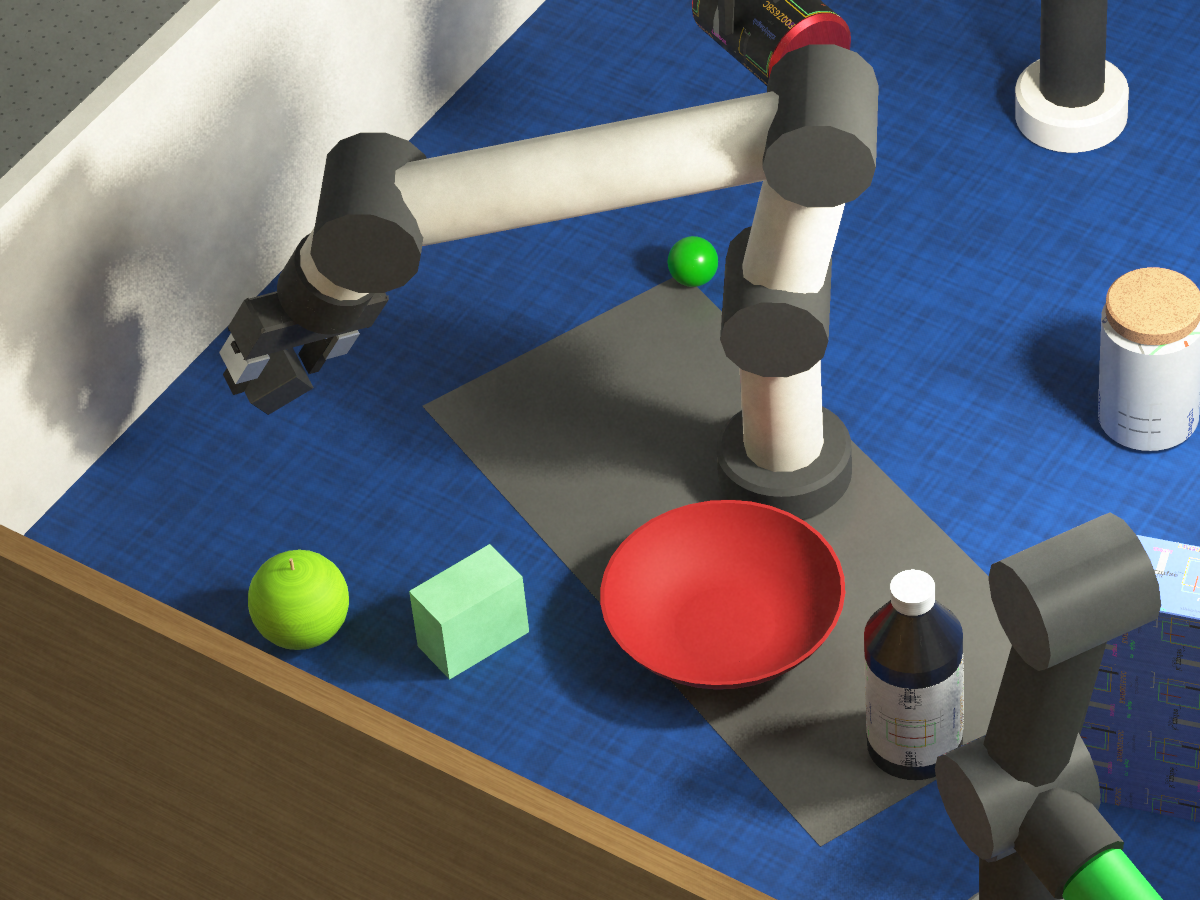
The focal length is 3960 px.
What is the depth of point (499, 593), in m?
2.842
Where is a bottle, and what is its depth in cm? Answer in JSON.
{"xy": [913, 679], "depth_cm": 269.3}
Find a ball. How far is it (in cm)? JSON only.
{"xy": [692, 261], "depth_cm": 309.6}
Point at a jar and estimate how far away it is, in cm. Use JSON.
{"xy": [1150, 359], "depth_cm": 289.5}
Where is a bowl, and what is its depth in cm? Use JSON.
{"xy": [722, 593], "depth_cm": 289.9}
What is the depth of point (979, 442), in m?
2.991
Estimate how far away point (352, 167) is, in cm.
274.1
